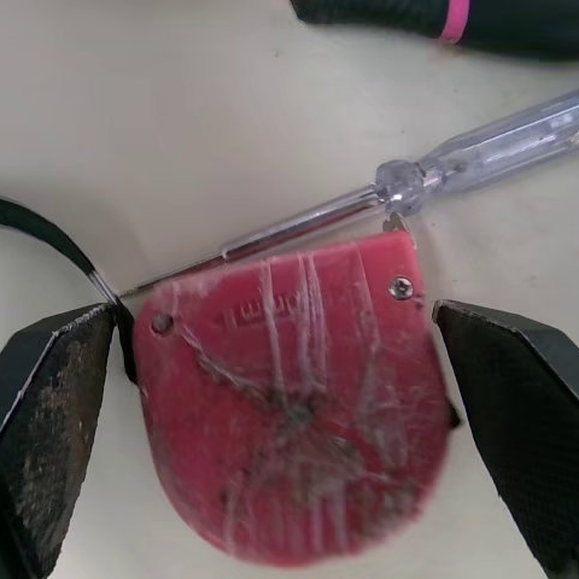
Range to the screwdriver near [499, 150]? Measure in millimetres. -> 103 millimetres
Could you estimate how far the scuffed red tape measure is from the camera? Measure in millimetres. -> 83 millimetres
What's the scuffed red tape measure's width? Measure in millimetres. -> 55 millimetres
